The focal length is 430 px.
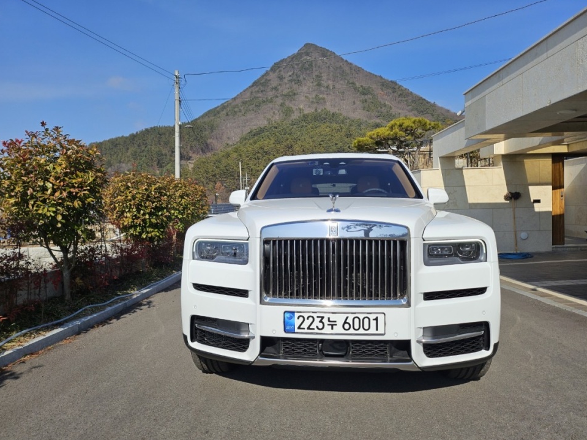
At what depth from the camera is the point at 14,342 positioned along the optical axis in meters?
4.47

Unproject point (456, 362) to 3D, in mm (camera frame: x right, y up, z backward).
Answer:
(1110, -972, -2970)

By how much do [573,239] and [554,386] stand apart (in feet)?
55.9

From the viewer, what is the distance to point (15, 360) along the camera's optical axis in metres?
4.20

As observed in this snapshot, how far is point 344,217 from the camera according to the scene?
3010 millimetres

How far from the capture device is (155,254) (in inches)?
386

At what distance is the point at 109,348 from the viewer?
4579mm

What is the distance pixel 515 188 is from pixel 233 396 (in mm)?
13419

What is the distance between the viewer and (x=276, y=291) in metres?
3.02

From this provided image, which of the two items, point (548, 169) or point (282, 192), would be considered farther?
point (548, 169)

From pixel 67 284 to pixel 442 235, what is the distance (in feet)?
17.4

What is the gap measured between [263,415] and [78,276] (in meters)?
4.60

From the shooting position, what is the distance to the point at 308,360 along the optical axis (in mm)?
2922

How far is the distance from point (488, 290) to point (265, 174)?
2.71 m

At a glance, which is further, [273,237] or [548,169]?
[548,169]

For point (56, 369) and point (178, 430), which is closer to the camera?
point (178, 430)

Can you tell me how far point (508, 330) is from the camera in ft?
17.0

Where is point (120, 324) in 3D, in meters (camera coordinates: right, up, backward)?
(-2.25, -1.37, -5.63)

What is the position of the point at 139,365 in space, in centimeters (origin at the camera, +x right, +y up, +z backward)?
(-143, -135, -400)

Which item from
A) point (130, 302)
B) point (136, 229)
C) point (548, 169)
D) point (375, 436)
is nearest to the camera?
point (375, 436)

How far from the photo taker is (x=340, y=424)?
2.86m

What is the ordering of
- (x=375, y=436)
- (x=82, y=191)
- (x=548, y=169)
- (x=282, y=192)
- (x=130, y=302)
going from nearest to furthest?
(x=375, y=436), (x=282, y=192), (x=82, y=191), (x=130, y=302), (x=548, y=169)

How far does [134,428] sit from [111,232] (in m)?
6.06
